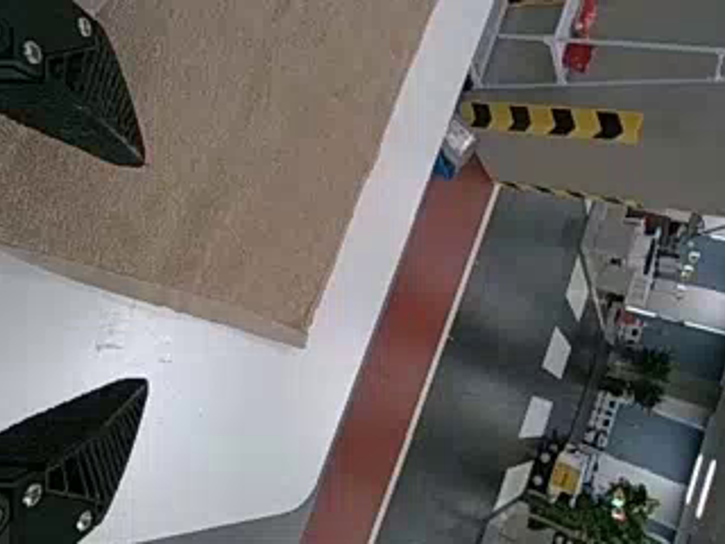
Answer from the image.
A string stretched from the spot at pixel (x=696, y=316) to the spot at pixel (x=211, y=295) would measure 15.3 meters.
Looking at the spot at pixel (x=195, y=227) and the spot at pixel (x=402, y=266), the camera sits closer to the spot at pixel (x=195, y=227).
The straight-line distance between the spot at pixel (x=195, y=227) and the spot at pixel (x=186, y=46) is 0.1 meters.
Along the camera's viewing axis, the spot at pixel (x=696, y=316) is 13.0 meters out.
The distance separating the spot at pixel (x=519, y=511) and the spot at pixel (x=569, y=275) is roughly 3.7 meters.
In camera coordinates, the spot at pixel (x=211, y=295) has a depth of 0.4 meters.
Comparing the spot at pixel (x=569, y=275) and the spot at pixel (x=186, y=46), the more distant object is the spot at pixel (x=569, y=275).
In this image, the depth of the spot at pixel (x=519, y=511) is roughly 7.5 meters.
